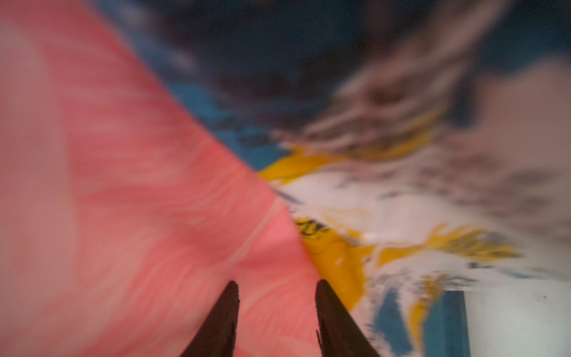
Comparing the surface at (219, 338) with the surface at (323, 297), the object at greater depth is the surface at (323, 297).
Between the surface at (324, 284) and the surface at (214, 344), the nearer to the camera turns out to be the surface at (214, 344).
The estimated depth of the surface at (319, 311) from the camera is 3.5 inches.
The surface at (324, 284) and the surface at (219, 338) are 1.8 inches apart.
